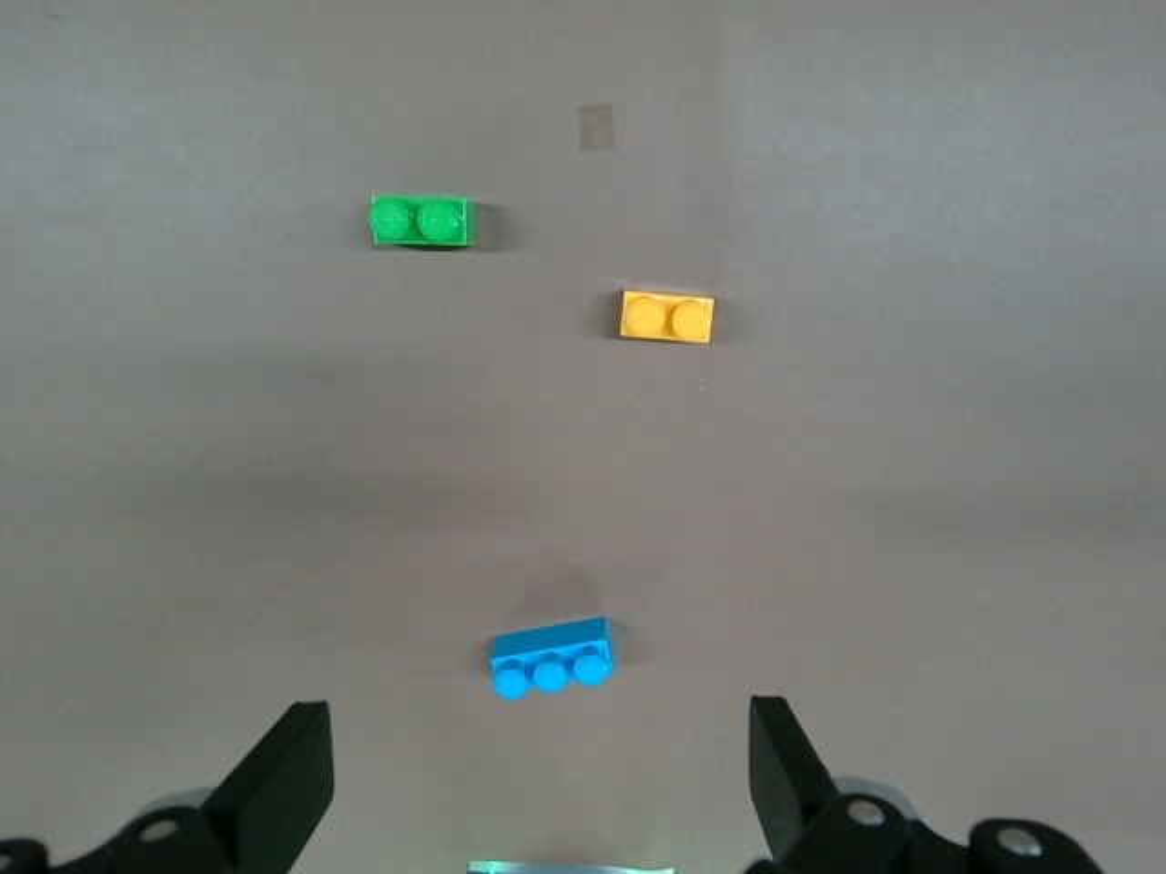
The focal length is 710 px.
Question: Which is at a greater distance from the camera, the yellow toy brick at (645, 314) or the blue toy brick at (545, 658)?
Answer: The blue toy brick

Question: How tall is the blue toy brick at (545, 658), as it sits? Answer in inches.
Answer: 1.9 inches

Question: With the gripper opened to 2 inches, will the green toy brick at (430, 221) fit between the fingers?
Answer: Yes

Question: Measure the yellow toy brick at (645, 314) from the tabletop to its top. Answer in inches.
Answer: 1.9 inches

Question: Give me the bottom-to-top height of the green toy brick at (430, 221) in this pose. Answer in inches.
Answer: 1.9 inches

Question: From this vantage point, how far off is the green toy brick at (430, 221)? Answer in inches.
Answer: 18.3 inches

